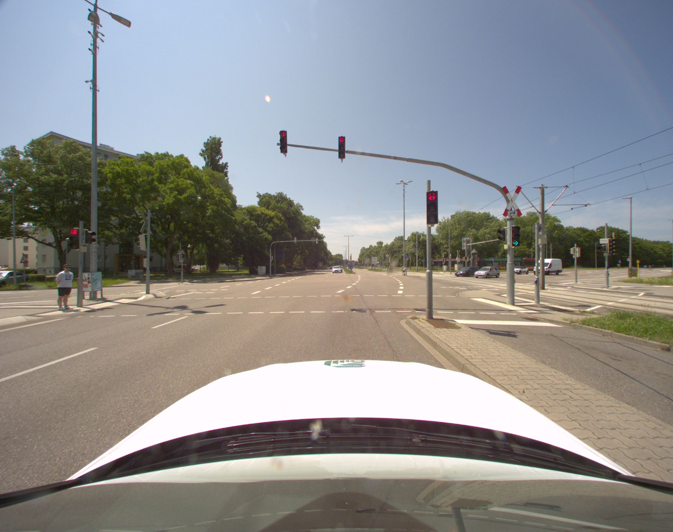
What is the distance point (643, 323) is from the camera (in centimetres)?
565

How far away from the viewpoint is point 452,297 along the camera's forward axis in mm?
11969

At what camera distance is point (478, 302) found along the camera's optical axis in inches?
426

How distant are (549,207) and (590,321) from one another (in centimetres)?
1443

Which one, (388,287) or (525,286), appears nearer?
(388,287)

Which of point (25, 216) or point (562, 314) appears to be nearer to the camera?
point (562, 314)

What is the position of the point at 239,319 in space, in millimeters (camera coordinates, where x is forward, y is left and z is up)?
(7201, 2911, -1546)

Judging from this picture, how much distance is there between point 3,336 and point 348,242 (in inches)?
2235

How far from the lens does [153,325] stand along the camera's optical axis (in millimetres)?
6660

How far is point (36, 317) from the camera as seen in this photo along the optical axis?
8033 mm

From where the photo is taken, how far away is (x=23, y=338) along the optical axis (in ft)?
18.8

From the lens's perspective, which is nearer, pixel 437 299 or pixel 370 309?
pixel 370 309

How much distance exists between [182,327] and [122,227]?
37.4 meters

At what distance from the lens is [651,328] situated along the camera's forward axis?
5.49m

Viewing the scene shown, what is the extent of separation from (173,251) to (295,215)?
70.5 feet

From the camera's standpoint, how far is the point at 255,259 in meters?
43.4

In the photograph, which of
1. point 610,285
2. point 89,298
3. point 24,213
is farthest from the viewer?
point 24,213

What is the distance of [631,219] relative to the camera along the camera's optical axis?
26239 mm

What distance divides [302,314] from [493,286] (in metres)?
18.0

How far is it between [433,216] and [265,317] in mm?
5334

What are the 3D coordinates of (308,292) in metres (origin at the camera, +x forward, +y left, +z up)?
(14.24, 1.84, -1.57)

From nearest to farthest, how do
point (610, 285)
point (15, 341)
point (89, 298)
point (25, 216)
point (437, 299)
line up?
point (15, 341) < point (437, 299) < point (89, 298) < point (610, 285) < point (25, 216)

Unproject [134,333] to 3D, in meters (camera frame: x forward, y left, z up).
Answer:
(5.93, 4.86, -1.61)
